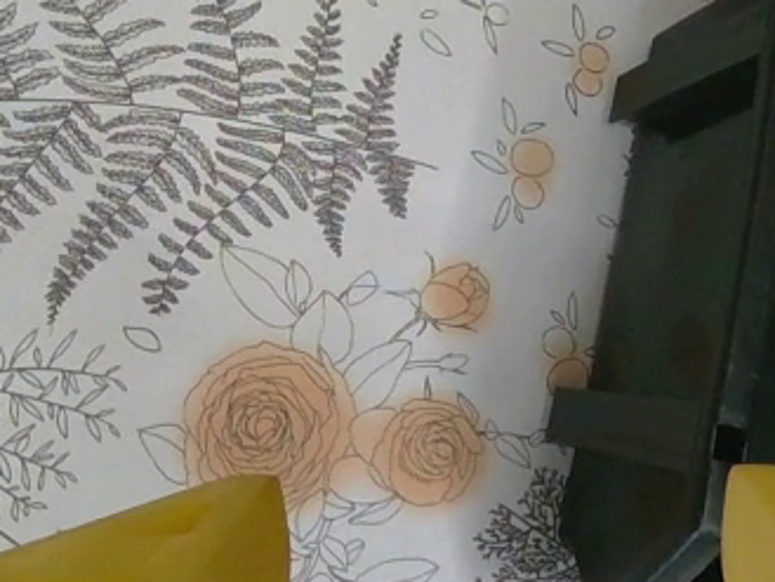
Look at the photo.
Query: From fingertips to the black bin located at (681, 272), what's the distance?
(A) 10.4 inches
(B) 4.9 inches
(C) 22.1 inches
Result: B
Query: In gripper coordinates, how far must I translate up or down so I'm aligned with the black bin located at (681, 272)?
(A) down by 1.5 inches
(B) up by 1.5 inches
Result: A
